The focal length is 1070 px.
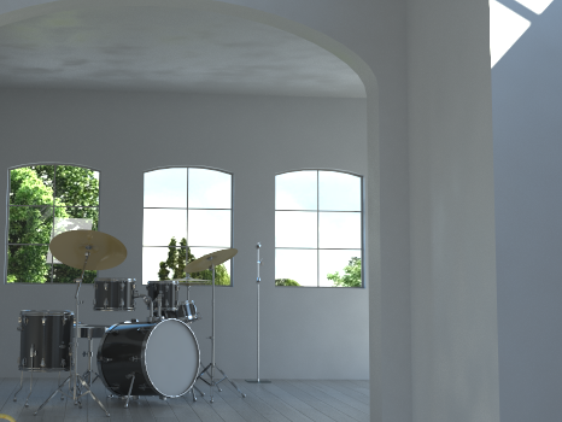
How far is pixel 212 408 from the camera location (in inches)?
337

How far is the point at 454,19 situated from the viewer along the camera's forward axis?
17.7 feet

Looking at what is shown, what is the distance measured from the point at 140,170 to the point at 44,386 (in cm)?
244

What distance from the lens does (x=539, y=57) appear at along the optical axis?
194 inches

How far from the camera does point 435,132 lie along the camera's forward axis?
5655 millimetres

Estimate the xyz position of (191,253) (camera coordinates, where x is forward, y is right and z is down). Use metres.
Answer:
(11.15, -0.94, 0.44)

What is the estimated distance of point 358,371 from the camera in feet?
37.0

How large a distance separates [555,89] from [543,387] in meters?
1.32

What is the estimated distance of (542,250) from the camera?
4.88m

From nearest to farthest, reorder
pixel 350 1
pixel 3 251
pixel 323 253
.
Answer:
pixel 350 1, pixel 3 251, pixel 323 253

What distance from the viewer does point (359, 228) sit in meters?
11.5

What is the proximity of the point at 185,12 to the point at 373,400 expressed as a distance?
3.16 m

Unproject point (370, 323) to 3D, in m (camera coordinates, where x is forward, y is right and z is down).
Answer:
(6.26, 0.51, 0.64)

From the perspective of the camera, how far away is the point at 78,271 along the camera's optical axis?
10.9 metres

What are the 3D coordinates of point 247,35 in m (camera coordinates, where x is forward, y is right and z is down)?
(8.45, -0.26, -1.39)

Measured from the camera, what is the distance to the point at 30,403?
28.2 feet

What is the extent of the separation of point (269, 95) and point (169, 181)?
139 centimetres

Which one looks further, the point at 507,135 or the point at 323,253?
the point at 323,253

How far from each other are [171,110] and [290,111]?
1253 mm

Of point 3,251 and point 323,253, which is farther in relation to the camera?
point 323,253

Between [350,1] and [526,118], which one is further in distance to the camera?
[350,1]

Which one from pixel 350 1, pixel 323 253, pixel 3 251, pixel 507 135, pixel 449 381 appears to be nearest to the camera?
pixel 507 135

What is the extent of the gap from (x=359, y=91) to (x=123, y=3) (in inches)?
206
